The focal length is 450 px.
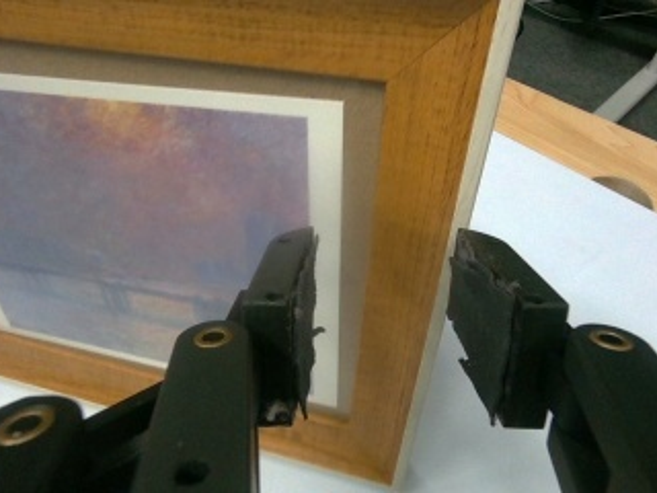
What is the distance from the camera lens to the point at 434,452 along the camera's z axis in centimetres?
21.2

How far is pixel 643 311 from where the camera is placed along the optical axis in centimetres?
24.9

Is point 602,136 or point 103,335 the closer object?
point 103,335

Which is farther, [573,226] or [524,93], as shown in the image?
[524,93]

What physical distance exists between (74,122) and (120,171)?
0.023m

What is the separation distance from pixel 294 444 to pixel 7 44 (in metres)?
0.178

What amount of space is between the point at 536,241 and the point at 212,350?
0.265m

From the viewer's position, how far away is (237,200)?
0.405 ft

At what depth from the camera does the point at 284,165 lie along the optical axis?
0.107 metres

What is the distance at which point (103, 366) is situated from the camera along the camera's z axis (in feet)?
0.696

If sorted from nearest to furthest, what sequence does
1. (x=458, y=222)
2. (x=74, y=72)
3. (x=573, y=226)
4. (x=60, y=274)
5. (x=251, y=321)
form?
(x=251, y=321), (x=458, y=222), (x=74, y=72), (x=60, y=274), (x=573, y=226)

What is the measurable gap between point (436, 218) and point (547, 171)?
266mm

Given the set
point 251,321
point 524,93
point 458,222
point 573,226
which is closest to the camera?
point 251,321

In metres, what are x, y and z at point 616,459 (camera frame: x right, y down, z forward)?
(0.033, 0.024, 0.050)

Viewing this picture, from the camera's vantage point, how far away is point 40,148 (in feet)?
0.492

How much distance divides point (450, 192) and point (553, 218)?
23.7cm

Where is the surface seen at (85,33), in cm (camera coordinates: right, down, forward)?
(-6.4, -5.6, 11.8)

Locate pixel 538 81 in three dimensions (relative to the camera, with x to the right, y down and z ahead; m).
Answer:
(0.688, -0.540, 1.431)

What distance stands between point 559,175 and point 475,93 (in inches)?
10.13

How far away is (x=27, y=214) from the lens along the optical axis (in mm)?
170

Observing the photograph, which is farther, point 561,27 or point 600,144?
point 561,27

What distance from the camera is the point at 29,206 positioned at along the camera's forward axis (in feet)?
0.548

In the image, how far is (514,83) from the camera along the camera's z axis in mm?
417
